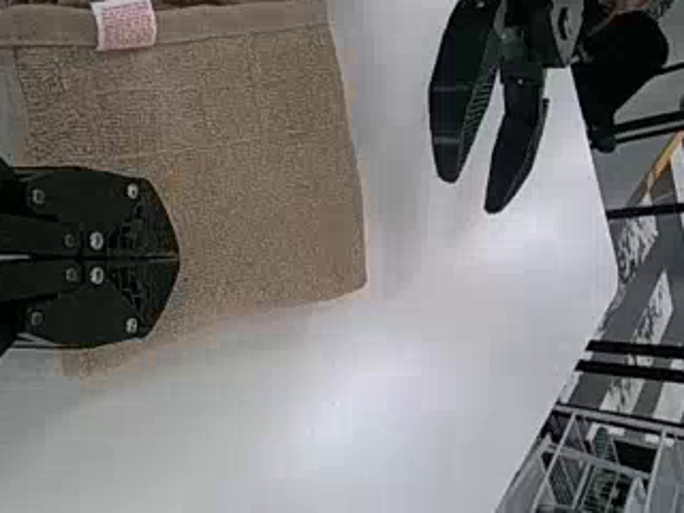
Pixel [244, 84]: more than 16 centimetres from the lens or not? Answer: Yes
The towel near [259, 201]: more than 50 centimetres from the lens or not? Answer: No
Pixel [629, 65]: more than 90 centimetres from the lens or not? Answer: Yes
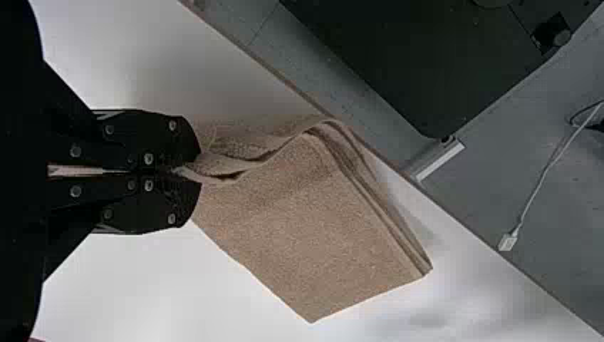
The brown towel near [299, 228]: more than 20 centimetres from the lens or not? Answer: Yes
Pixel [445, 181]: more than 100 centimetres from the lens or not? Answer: Yes
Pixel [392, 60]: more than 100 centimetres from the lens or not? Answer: No
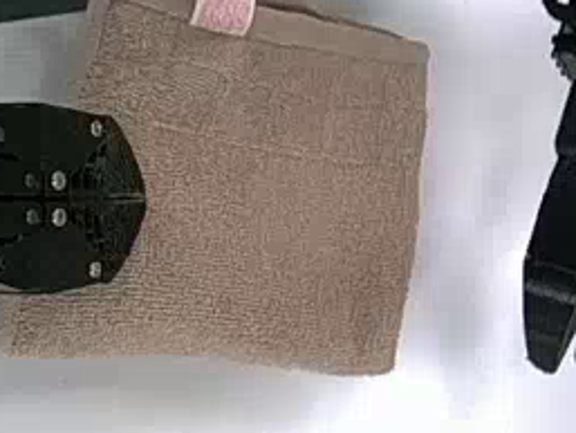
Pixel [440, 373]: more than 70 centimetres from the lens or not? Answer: No
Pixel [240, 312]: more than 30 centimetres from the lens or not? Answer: No
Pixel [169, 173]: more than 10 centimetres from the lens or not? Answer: Yes
